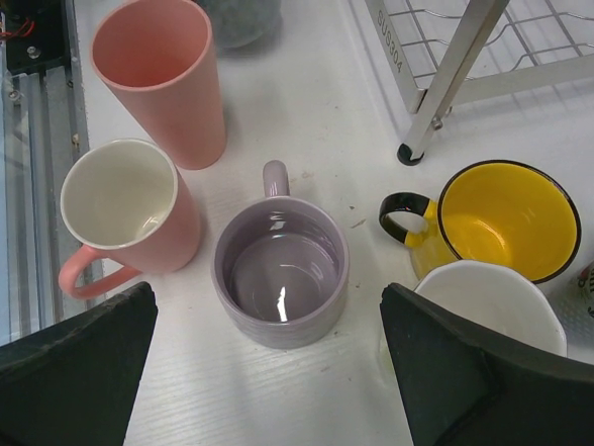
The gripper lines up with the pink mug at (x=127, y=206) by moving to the left.
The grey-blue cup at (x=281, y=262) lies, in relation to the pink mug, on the right side of it in the image.
